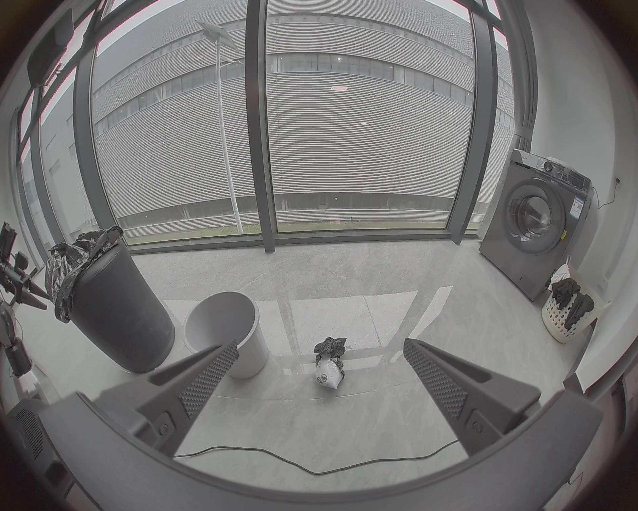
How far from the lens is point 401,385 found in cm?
48.1

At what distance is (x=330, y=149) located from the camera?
947 millimetres

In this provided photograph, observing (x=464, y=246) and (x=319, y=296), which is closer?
(x=319, y=296)

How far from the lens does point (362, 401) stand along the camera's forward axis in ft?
1.477

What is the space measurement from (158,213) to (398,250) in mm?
1787

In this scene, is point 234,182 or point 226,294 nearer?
point 226,294

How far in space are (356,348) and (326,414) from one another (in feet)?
0.846

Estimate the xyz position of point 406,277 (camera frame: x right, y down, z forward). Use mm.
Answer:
(495, 127, 929)

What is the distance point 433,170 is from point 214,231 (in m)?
1.654

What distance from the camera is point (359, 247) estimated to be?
3.861ft

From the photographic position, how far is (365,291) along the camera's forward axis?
0.855m

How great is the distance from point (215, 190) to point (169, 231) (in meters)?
0.571

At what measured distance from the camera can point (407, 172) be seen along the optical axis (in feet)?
3.479

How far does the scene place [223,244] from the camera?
1.157 m

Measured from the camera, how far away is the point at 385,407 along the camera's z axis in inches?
16.81

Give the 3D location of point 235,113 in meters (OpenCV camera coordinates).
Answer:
(-0.464, -0.789, 0.755)

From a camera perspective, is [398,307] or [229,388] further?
[398,307]

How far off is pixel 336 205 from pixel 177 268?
3.797 ft

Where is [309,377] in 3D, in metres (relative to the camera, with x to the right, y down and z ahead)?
(-0.030, 0.412, 0.522)

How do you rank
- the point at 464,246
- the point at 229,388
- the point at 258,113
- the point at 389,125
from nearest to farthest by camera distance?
the point at 229,388 < the point at 258,113 < the point at 389,125 < the point at 464,246

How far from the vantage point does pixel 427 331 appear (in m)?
0.645

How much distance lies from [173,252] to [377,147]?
5.368 ft

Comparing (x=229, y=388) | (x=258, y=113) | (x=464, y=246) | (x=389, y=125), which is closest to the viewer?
(x=229, y=388)
